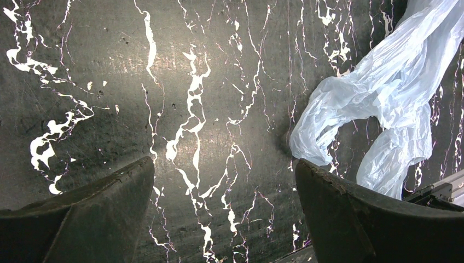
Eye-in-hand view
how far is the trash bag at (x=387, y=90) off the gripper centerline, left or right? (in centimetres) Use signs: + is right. +21.4
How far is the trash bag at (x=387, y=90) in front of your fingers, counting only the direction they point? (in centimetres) 16.1
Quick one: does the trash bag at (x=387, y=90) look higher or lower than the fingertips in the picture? higher
